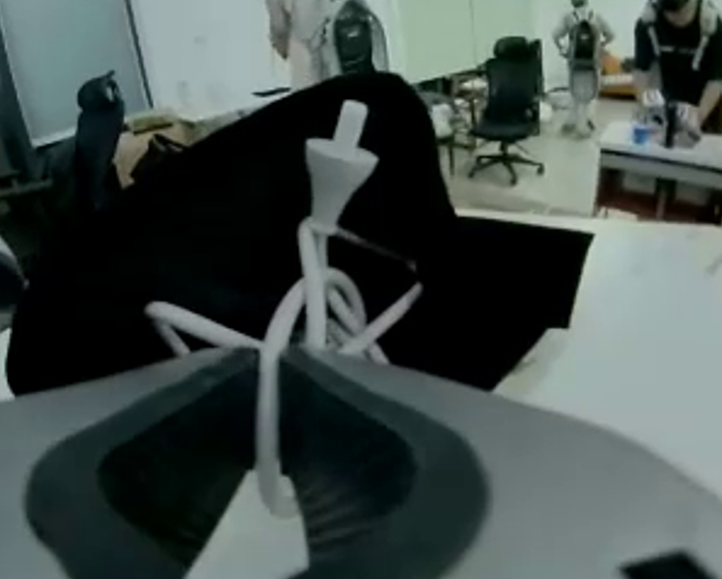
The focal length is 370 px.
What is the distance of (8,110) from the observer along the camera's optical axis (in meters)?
1.403

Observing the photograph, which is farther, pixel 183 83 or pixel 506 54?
pixel 506 54

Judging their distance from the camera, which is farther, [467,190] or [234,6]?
[467,190]

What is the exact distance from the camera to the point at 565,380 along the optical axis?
0.900ft

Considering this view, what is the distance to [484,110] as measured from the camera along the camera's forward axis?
3.054 metres

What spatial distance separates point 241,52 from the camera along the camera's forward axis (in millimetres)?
2020

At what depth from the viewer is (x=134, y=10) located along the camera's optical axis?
1.524 metres

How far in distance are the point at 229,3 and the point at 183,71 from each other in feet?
1.936

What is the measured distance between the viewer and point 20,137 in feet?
4.981

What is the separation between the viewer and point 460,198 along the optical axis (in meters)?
2.753

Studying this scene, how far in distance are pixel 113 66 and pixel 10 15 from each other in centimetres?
78.0

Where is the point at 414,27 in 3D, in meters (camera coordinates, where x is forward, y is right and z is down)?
(3.142, 0.677, -2.569)

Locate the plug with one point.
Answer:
(343, 139)

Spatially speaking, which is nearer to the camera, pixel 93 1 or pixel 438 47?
pixel 93 1

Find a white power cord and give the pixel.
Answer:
(268, 426)

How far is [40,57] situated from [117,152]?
97.6 centimetres

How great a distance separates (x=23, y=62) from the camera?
134.0 cm

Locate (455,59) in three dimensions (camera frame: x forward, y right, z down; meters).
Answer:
(3.794, 1.251, -2.589)

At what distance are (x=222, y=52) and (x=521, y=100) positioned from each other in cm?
253.6
